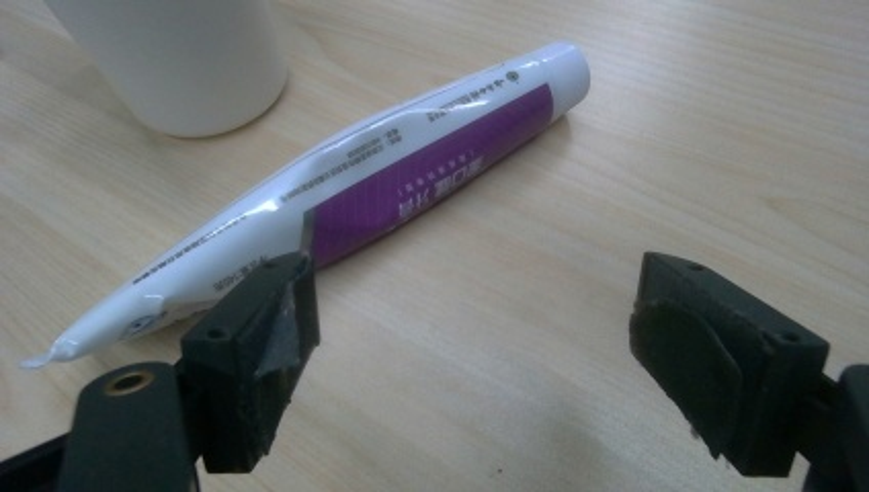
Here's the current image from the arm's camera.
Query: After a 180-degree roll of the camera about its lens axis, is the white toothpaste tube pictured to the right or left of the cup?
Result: left
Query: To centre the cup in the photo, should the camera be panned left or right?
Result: left
